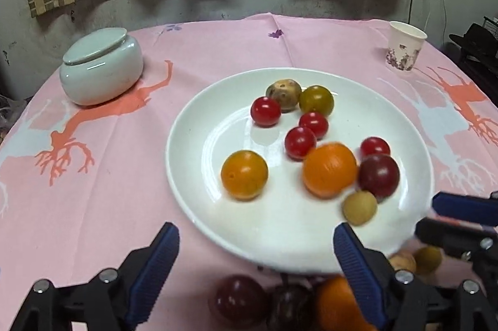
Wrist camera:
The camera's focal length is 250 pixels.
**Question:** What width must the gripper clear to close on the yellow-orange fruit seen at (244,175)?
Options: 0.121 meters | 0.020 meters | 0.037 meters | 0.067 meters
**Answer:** 0.037 meters

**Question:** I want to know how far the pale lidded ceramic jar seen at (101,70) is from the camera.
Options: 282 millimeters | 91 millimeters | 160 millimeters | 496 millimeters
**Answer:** 282 millimeters

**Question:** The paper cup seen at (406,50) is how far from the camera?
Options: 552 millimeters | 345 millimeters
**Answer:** 345 millimeters

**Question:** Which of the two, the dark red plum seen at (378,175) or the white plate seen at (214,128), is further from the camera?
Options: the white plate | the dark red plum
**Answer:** the white plate

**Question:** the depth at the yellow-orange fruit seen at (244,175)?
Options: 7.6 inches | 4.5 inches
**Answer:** 7.6 inches

